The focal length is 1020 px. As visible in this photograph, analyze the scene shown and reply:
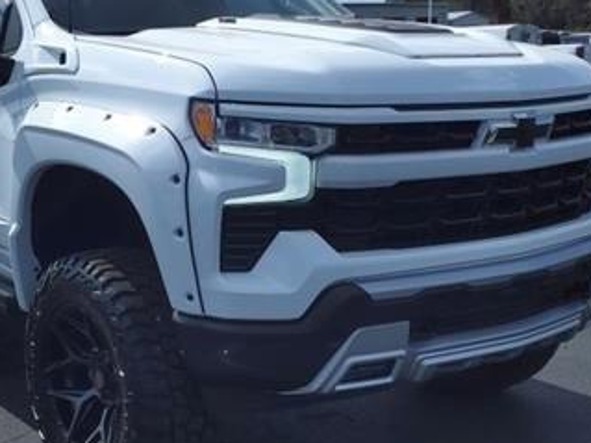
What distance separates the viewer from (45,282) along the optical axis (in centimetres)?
359

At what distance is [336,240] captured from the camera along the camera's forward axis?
120 inches

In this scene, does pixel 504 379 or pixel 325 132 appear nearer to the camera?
pixel 325 132

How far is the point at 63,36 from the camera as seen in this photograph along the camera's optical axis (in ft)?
12.4

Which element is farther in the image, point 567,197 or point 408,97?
point 567,197

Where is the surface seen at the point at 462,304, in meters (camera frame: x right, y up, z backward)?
(0.51, -0.26, -3.22)

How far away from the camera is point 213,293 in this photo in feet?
9.85

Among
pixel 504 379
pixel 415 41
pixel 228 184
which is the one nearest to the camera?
pixel 228 184

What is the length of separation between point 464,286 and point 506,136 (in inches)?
21.9

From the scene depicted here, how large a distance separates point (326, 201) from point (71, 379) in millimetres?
1307

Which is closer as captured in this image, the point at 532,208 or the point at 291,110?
the point at 291,110

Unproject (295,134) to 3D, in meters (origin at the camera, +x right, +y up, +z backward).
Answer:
(0.00, 0.26, -3.02)

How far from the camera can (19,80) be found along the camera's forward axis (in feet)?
12.8

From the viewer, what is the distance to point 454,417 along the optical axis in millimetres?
4568

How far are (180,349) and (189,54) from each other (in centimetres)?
94

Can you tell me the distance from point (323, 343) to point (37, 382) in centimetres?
131

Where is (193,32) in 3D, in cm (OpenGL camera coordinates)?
(-38, 70, -374)

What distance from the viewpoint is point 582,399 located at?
15.8 feet

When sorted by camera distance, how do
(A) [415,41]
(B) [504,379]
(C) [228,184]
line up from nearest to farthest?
1. (C) [228,184]
2. (A) [415,41]
3. (B) [504,379]

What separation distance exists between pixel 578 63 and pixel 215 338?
6.17ft

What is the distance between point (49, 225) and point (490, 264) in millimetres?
1664

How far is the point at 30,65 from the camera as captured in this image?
3.85 metres

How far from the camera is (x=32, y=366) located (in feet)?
12.2
